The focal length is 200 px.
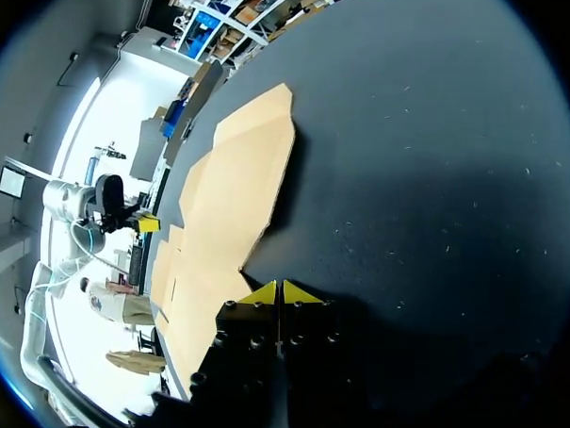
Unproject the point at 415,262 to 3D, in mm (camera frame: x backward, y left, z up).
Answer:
(-64, -51, -19)

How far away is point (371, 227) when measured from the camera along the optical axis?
0.273 ft

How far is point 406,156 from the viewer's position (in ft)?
0.25

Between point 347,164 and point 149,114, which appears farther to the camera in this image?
point 149,114

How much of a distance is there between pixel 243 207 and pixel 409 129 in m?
0.13

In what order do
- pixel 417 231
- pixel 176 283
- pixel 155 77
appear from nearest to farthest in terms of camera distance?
1. pixel 417 231
2. pixel 176 283
3. pixel 155 77

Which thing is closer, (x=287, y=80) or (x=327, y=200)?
(x=327, y=200)

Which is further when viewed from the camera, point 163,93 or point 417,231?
point 163,93

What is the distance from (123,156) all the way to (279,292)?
198.5 cm

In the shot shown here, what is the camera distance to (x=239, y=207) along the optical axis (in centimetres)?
17.0

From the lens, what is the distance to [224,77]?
75.17 inches

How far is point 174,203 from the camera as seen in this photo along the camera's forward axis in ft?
1.39

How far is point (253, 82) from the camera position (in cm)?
27.0

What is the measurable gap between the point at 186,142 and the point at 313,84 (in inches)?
24.20

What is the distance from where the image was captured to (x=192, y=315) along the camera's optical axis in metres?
0.20

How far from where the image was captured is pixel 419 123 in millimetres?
74

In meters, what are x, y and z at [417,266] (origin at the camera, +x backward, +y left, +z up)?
(-0.063, -0.052, -0.020)

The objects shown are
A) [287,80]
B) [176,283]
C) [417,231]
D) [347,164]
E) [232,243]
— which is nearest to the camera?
[417,231]

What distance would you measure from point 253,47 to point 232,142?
301.2 centimetres

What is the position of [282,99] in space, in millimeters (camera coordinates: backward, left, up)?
(-171, 2, 112)

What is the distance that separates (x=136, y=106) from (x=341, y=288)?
377.8 cm

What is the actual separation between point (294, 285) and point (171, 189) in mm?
558

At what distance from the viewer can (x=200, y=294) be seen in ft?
0.63
